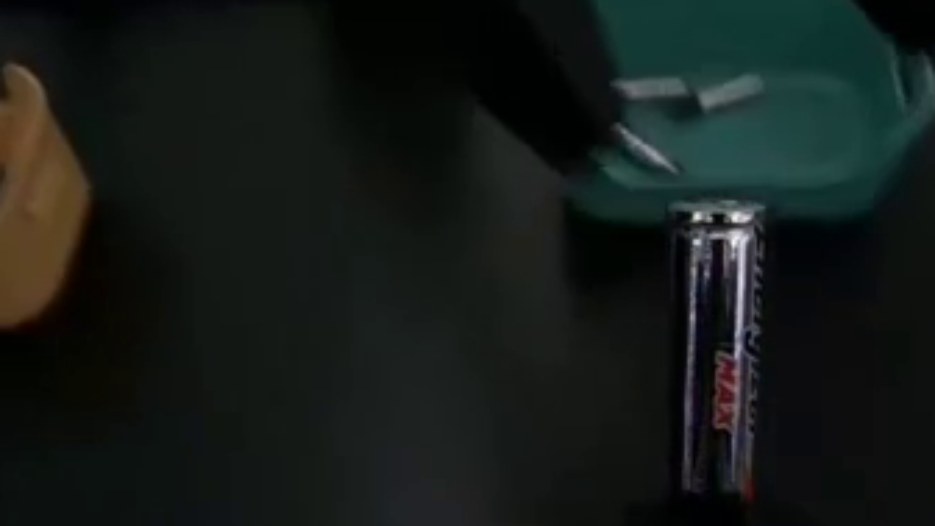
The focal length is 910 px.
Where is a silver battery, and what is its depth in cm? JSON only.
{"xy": [719, 226], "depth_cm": 9.6}
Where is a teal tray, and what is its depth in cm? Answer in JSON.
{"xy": [713, 18], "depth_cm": 39.9}
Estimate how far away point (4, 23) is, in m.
0.471
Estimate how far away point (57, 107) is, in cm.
44.2
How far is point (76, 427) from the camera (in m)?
0.357
